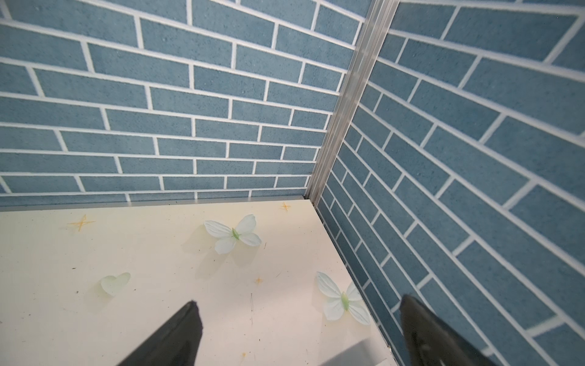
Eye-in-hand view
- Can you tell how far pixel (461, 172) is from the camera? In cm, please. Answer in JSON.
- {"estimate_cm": 26.6}
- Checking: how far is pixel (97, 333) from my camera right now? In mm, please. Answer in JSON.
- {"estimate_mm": 256}
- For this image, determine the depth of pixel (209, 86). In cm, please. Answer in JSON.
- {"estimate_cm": 34.9}
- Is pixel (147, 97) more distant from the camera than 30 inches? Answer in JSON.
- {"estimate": false}
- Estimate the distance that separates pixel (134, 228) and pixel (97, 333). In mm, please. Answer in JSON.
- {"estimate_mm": 157}
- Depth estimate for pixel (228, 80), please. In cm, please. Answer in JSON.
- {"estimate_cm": 35.3}
